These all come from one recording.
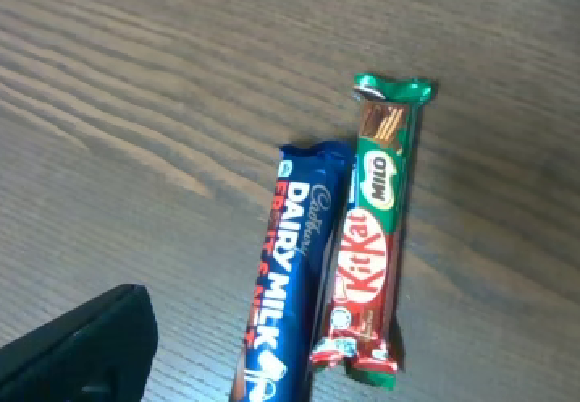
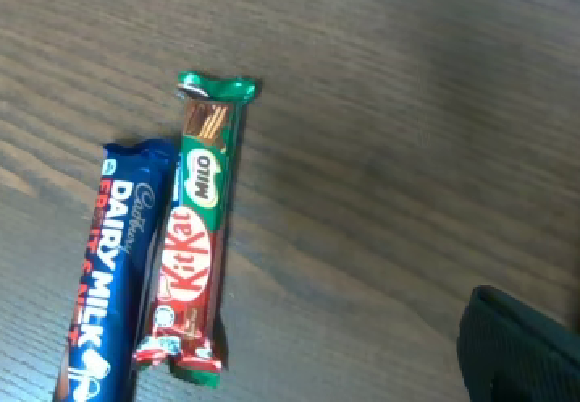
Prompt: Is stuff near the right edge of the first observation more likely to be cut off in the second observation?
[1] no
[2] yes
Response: [1] no

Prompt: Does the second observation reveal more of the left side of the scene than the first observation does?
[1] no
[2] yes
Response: [1] no

